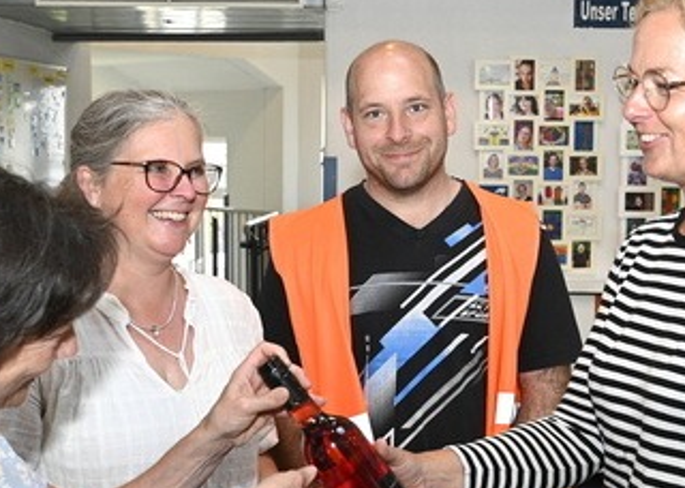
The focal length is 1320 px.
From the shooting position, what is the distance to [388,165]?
239 centimetres

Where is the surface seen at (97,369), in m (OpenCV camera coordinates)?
(-0.38, 0.20, 2.04)

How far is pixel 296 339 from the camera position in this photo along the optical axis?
2.36 metres

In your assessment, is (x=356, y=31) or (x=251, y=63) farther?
(x=251, y=63)

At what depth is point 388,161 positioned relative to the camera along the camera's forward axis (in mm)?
2385

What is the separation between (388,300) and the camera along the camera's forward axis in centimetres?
236

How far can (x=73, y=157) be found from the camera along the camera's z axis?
224 cm

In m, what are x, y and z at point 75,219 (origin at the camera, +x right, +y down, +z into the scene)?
(-0.30, -0.03, 1.48)

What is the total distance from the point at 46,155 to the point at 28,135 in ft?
1.28

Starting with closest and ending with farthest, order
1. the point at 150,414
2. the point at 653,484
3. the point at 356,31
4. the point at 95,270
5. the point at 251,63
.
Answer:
1. the point at 95,270
2. the point at 653,484
3. the point at 150,414
4. the point at 356,31
5. the point at 251,63

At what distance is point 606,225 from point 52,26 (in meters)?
3.75

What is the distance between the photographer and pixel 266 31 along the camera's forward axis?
8.08m

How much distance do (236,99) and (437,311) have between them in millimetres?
13889

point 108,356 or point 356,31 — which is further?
point 356,31

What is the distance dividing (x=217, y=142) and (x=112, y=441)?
14.3 metres

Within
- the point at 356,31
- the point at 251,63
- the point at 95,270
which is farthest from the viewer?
the point at 251,63

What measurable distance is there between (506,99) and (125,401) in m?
5.21

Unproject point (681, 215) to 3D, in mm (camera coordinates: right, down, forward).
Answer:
(470, -39, 1840)

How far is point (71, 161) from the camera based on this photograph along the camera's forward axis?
226 cm

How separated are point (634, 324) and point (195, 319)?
0.76m

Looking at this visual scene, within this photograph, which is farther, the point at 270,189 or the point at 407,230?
the point at 270,189

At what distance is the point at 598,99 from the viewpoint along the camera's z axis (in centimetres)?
702

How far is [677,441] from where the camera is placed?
169 centimetres
